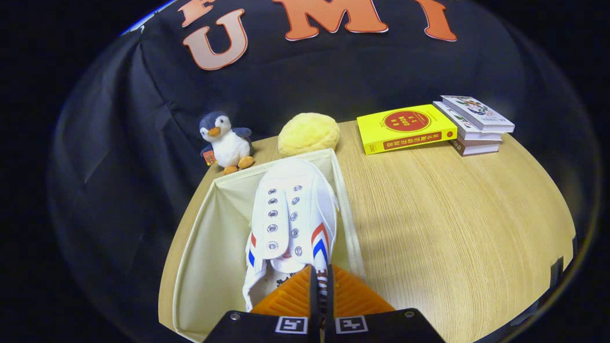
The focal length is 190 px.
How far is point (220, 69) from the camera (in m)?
0.55
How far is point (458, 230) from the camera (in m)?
0.27
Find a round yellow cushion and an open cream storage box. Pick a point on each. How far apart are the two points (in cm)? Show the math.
Round yellow cushion: pixel (307, 134), depth ~ 44.5 cm
Open cream storage box: pixel (206, 251), depth ~ 21.9 cm
Offset in the image plane ~ 28.6 cm
Depth offset = 44.5 - 21.9 = 22.6 cm
Straight-line distance = sqrt(offset in the image plane**2 + depth offset**2) = sqrt(28.6**2 + 22.6**2) = 36.5 cm
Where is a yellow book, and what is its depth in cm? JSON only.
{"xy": [405, 128], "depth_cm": 45.0}
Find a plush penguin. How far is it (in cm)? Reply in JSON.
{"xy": [226, 141], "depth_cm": 52.5}
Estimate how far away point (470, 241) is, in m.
0.25
